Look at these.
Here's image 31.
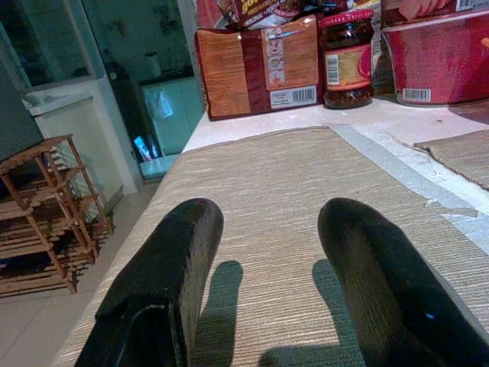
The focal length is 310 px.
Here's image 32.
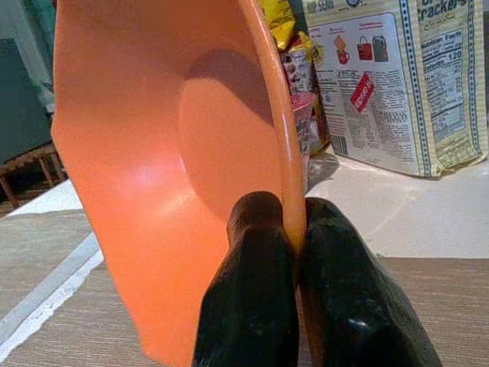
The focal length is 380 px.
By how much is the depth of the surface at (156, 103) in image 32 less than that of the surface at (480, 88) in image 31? 9.4 centimeters
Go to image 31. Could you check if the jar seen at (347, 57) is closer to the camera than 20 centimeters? nope
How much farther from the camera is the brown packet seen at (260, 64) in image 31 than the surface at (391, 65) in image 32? 13.1 centimeters
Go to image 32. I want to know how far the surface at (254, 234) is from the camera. 7.3 centimeters
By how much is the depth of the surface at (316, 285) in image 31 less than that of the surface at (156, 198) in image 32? 10.0 centimeters
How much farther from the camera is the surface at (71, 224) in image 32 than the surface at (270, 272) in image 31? 23.2 centimeters
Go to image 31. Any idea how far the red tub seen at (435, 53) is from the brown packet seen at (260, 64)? 21.0 centimeters
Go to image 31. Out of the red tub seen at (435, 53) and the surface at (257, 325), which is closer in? the surface at (257, 325)
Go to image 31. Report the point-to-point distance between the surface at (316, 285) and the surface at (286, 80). 35.0 centimeters
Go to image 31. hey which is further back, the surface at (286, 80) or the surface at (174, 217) the surface at (286, 80)
